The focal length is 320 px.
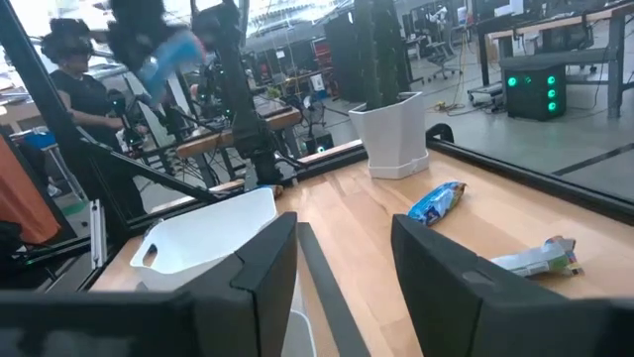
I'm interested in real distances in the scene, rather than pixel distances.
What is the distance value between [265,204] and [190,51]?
253mm

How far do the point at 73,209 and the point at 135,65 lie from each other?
387.5 centimetres

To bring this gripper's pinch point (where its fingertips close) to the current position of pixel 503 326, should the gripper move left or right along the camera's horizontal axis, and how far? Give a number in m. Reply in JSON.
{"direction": "right", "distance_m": 0.021}

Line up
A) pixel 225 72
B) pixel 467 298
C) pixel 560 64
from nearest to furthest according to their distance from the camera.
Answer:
pixel 467 298, pixel 225 72, pixel 560 64

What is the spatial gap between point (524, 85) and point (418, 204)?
3.782 meters

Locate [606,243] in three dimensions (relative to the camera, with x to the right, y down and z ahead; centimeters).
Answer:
(29.9, 6.9, 32.2)

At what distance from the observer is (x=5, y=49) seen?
1.916 feet

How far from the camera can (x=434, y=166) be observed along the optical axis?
63.5 centimetres

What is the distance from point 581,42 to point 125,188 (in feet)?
13.788

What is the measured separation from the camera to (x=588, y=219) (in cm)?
36.3

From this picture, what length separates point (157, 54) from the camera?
0.389 meters

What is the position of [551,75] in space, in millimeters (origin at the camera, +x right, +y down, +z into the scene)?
(2377, -1012, 3158)

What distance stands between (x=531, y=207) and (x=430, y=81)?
543.3 centimetres

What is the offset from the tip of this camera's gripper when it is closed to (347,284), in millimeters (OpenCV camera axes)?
(27, 110, 270)

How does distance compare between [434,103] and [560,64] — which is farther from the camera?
[434,103]

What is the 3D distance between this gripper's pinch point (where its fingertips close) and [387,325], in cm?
24.2

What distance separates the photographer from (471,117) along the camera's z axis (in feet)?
13.438

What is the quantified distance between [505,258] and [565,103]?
12.923 feet

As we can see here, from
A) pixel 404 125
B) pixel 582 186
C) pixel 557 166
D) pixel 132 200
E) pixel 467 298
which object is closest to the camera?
pixel 467 298

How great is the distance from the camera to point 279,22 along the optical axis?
4.713 metres

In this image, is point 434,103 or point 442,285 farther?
point 434,103

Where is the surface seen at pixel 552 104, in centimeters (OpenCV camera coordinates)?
(246.6, -74.6, 326.4)

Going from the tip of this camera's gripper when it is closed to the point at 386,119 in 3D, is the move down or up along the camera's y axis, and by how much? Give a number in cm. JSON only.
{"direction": "up", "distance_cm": 12.3}

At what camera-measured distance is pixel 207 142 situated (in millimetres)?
2049

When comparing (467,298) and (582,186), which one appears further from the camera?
(582,186)

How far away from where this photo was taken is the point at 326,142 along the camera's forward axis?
3.121 meters

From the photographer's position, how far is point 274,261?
71mm
